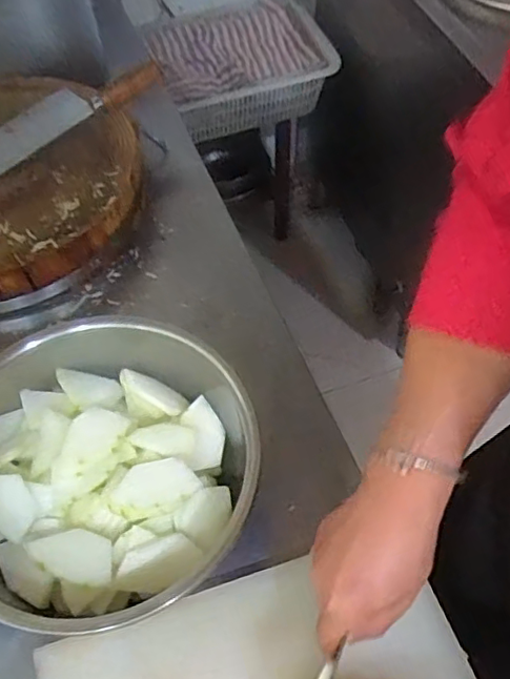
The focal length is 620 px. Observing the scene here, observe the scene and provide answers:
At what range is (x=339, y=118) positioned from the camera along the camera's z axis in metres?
1.651

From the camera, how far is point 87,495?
0.555 metres

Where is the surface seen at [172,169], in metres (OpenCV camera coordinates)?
(-0.122, -0.245, 0.937)

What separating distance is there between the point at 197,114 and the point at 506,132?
1044 mm

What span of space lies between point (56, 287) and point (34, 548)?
0.341 meters

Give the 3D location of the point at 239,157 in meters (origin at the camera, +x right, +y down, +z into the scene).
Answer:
(-0.044, -0.459, 1.643)

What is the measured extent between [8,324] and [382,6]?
117.7cm

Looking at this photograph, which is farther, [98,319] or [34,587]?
[98,319]

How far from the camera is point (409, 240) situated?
1.700m

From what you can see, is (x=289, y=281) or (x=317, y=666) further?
(x=289, y=281)

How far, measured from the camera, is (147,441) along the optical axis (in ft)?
1.883

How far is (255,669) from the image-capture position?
1.655 feet

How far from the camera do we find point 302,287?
5.531 feet

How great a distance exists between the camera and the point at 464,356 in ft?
1.324

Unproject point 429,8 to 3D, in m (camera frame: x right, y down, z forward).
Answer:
(0.386, -0.732, 1.499)

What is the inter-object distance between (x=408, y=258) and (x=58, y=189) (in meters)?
1.122

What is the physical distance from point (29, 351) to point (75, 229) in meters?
0.202

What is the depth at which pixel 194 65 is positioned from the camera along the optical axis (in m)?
1.382

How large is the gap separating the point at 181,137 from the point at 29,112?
20.7 cm

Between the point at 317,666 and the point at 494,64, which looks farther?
the point at 494,64

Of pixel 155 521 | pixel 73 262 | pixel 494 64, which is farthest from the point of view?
pixel 494 64

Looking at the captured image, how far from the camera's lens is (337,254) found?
1.700 metres

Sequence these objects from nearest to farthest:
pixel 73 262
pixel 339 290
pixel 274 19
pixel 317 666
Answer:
pixel 317 666 < pixel 73 262 < pixel 274 19 < pixel 339 290
